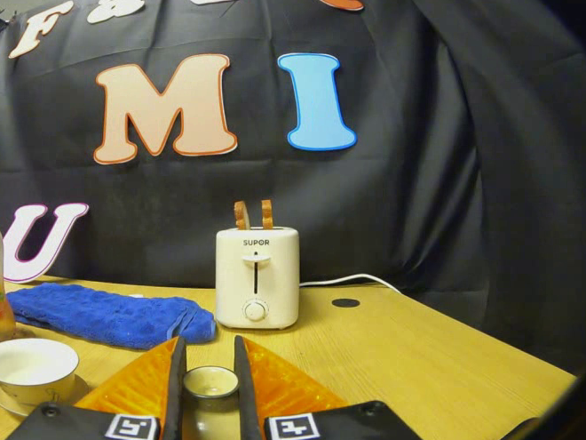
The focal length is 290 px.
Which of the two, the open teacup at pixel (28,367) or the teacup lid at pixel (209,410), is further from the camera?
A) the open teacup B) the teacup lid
A) the open teacup
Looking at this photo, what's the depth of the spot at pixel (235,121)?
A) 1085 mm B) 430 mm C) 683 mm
C) 683 mm
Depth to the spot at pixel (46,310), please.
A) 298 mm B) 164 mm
A) 298 mm
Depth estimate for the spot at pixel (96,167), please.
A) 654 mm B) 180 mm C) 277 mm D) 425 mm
A) 654 mm
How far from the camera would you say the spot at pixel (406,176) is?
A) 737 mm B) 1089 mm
A) 737 mm
